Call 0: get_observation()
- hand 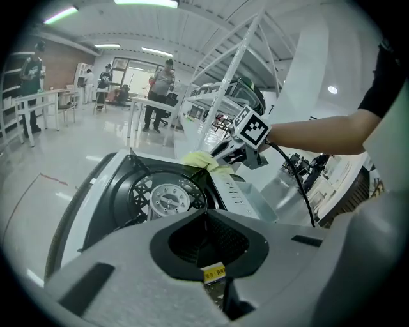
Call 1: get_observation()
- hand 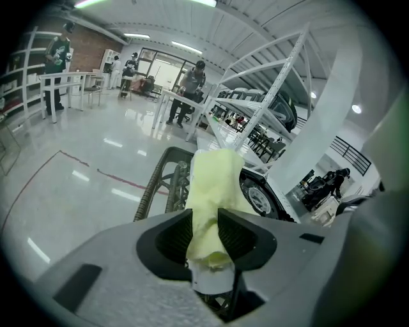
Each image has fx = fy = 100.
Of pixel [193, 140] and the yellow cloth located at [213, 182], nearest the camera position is the yellow cloth located at [213, 182].
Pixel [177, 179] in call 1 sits 25 cm from the camera.
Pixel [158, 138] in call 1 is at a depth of 156 cm.
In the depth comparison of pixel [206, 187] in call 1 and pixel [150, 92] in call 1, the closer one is pixel [206, 187] in call 1.
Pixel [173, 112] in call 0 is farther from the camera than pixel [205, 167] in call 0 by 136 cm.
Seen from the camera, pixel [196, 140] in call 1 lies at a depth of 218 cm.
